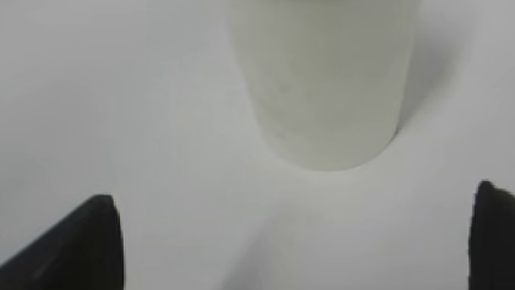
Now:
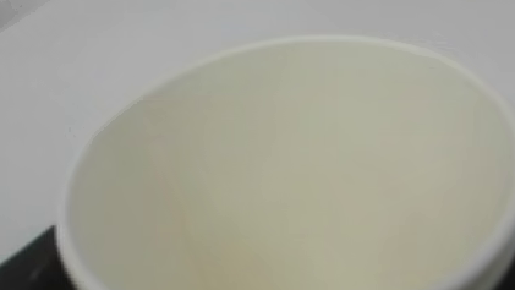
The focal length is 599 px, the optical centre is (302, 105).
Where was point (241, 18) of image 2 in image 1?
out of view
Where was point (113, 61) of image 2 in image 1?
out of view
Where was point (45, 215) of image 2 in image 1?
out of view
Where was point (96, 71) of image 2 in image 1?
out of view
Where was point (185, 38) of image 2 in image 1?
out of view
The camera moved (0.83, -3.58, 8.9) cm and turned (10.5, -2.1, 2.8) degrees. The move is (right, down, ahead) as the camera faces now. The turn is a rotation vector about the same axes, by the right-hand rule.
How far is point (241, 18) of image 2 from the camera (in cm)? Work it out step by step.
Same point in image 1: out of view, so can't triangulate
Depth: about 36.5 cm
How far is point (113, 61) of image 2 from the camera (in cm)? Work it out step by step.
Same point in image 1: out of view, so can't triangulate
Depth: about 34.0 cm
